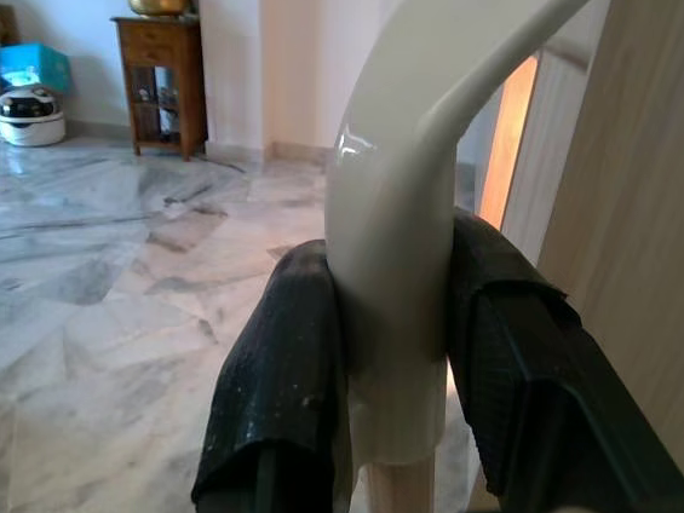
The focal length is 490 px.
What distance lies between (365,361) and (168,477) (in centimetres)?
96.4

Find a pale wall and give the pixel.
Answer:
(68, 6)

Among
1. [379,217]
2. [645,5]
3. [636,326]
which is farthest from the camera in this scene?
[636,326]

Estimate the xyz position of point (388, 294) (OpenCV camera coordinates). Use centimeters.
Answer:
(0.7, 0.6, 7.3)

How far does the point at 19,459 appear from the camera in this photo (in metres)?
0.922

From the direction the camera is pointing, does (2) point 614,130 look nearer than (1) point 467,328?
No

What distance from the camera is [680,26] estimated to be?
44.5 centimetres

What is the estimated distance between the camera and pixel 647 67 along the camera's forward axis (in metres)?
0.464

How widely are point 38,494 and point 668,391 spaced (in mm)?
1003

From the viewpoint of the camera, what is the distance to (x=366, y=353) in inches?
3.17

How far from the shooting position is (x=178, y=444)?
0.967m

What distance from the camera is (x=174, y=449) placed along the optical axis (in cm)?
95.5

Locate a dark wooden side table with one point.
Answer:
(164, 80)

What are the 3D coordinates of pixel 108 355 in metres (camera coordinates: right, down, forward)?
(-0.572, 0.241, 1.187)

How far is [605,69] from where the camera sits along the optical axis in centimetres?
47.4

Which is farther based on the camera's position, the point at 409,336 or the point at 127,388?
the point at 127,388

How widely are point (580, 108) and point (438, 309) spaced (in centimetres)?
50.0

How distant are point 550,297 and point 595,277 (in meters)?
0.552

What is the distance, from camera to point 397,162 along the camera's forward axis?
0.063 m
